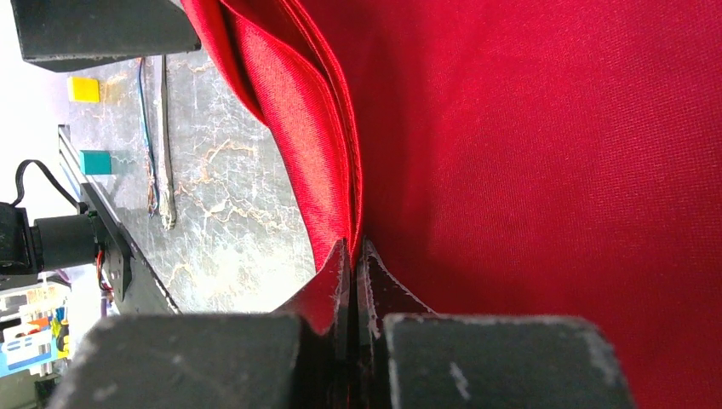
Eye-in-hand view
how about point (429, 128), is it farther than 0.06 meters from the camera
yes

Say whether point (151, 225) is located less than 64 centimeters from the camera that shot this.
yes

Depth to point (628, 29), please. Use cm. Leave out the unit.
8.8

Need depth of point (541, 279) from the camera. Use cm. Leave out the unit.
10.8

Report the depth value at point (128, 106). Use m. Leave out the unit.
0.359

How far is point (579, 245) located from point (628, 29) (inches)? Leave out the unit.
2.2

